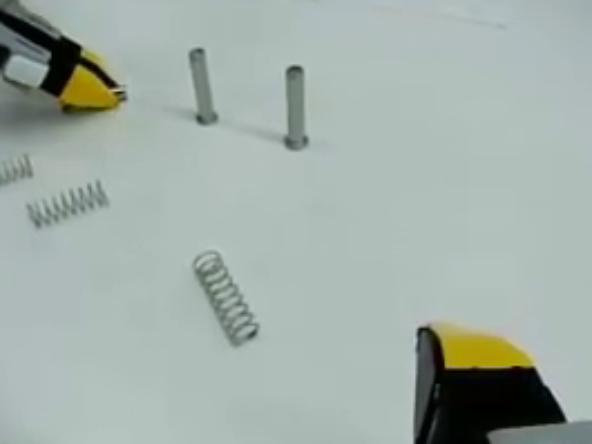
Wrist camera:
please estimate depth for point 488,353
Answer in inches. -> about 4.0 in
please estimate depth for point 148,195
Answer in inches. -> about 11.5 in
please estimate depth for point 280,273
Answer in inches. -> about 10.0 in
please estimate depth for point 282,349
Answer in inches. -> about 8.8 in
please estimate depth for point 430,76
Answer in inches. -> about 15.3 in
